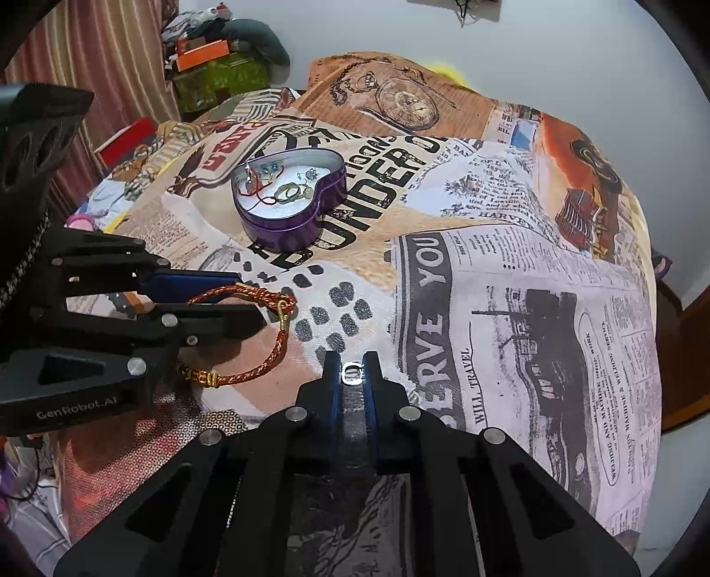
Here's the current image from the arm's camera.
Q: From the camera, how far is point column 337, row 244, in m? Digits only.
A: 0.205
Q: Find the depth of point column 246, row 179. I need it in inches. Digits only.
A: 8.5
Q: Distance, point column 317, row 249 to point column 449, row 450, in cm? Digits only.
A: 16.8
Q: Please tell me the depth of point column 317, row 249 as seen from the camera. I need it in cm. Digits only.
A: 20.3
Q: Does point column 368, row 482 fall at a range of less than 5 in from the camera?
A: yes
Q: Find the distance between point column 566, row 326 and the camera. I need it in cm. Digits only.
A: 14.4
